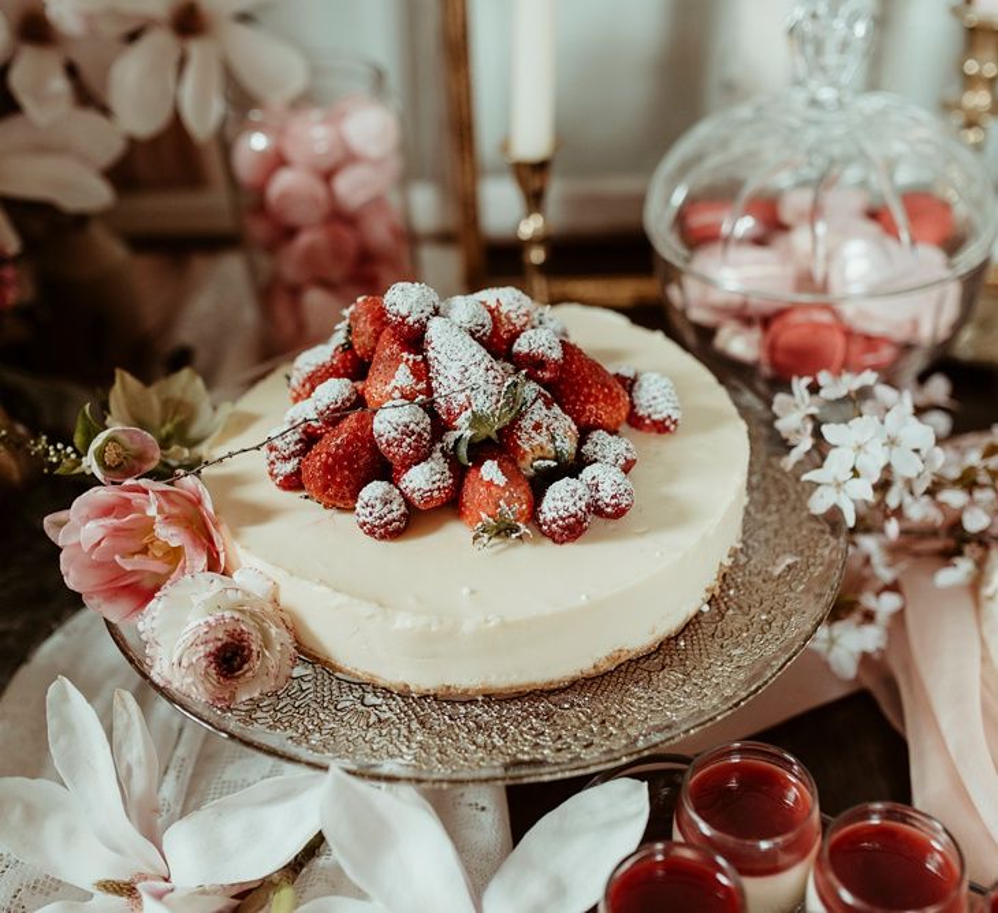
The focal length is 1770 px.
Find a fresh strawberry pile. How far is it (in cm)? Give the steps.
Location: (462, 418)
Endpoints: (294, 406), (671, 431)
Apparent size = √((671 − 294)² + (431 − 406)²) = 378 px
Physical size ≈ 16.1 cm
Depth = focal length × physical size ÷ apparent size = 1770 × 16.1 ÷ 378 = 75.4 cm
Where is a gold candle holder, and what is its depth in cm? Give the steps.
Location: (533, 223)
Endpoints: (531, 161), (537, 300)
Apparent size = √((537 − 531)² + (300 − 161)²) = 139 px
Physical size ≈ 8.1 cm
Depth = focal length × physical size ÷ apparent size = 1770 × 8.1 ÷ 139 = 103.1 cm
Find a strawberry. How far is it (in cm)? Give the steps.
Location: (462, 375)
Endpoints: (436, 317), (483, 417)
Apparent size = √((483 − 436)² + (417 − 317)²) = 110 px
Physical size ≈ 4.6 cm
Depth = focal length × physical size ÷ apparent size = 1770 × 4.6 ÷ 110 = 74.0 cm
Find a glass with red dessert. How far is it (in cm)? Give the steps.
Location: (887, 864)
Endpoints: (815, 863), (963, 865)
Apparent size = √((963 − 815)² + (865 − 863)²) = 148 px
Physical size ≈ 5.7 cm
Depth = focal length × physical size ÷ apparent size = 1770 × 5.7 ÷ 148 = 68.2 cm
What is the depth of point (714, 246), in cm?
99.9
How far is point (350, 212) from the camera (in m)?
1.052
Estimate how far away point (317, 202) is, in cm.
104.1
